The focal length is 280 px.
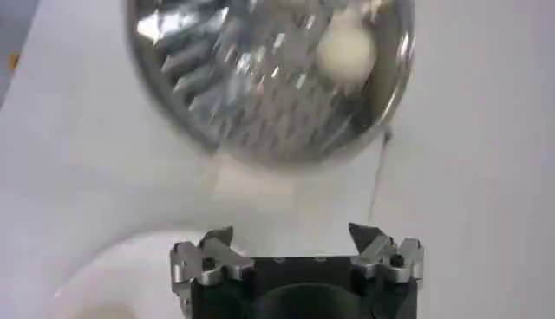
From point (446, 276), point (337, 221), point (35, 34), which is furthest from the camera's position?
point (446, 276)

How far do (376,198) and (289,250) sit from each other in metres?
0.21

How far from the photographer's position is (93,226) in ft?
1.24

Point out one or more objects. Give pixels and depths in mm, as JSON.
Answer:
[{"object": "baozi", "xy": [346, 51], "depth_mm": 325}, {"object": "steamer", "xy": [270, 74], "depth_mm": 322}]

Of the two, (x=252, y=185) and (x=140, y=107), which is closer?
(x=140, y=107)

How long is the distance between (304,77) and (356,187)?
281mm

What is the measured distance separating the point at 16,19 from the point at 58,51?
1.776 feet

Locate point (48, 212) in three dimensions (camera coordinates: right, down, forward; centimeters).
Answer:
(-29.9, 6.3, 36.0)

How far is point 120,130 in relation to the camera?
39.4 cm

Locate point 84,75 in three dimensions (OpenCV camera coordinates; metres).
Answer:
(-0.264, -0.119, 0.378)

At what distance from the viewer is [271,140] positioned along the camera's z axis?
32.4 cm

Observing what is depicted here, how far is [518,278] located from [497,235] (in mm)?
134

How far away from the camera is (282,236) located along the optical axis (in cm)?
48.6

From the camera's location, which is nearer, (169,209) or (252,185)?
(169,209)

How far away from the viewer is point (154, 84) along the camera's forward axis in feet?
0.89

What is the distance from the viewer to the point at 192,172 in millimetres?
431

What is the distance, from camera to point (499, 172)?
69.3cm

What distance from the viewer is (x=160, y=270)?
1.321 feet
